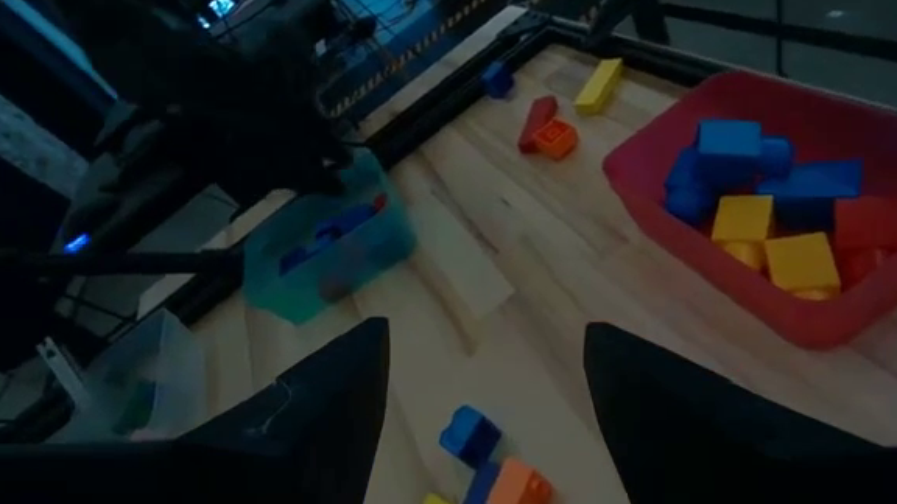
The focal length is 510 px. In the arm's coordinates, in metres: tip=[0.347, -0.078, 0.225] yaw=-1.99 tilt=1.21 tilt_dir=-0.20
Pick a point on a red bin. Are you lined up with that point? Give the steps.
Red bin: at (675, 189)
Spot straight below the gripper: below the image
Gap right in the image ≈ 0.069 m
Gap up in the image ≈ 0.239 m
Image right, in the arm's axes = (cos(yaw), sin(yaw)) = (cos(-1.99), sin(-1.99)) = (-0.407, -0.913)
Image up, in the arm's axes = (-sin(yaw), cos(yaw)) = (0.913, -0.407)
Move = gap right × image right + gap up × image up = 0.069 × (-0.407, -0.913) + 0.239 × (0.913, -0.407) = (0.190, -0.160) m
Target = tip + move = (0.347, -0.078) + (0.190, -0.160) = (0.537, -0.238) m
Length of the move = √(0.190² + (-0.160)²) = 0.248 m
Lined up (within 0.02 m)? 0.248 ≥ 0.02, so no
